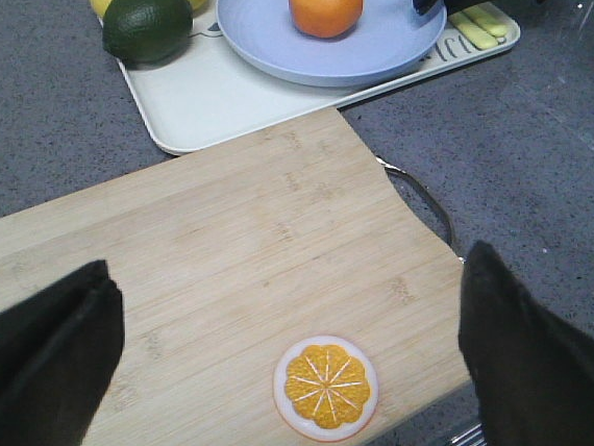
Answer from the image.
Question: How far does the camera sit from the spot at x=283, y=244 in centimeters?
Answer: about 34.9 cm

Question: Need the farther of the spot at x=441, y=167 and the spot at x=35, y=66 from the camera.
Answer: the spot at x=35, y=66

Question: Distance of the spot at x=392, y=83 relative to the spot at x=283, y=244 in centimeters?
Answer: about 19.6 cm

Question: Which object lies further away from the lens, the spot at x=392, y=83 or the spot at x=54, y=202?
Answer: the spot at x=392, y=83

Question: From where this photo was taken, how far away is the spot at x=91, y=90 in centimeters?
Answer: about 46.8 cm

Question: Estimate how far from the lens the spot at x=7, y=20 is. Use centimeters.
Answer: about 53.5 cm

